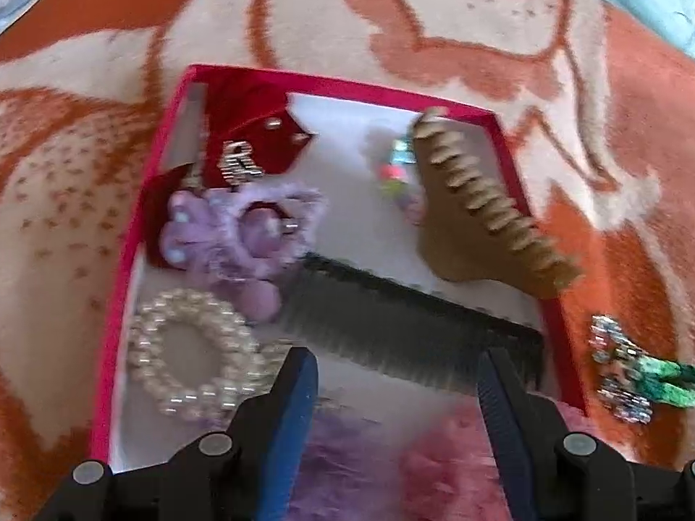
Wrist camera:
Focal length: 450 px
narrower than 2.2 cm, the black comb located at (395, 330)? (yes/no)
no
